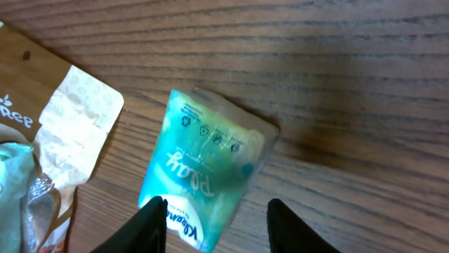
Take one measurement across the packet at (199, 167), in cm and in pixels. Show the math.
True size ≈ 4.9 cm
Endpoints: (156, 143), (245, 193)
Apparent size = √((245 - 156)² + (193 - 143)²) = 102 px
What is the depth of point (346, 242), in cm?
11.6
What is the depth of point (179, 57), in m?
0.130
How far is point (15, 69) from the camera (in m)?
0.156
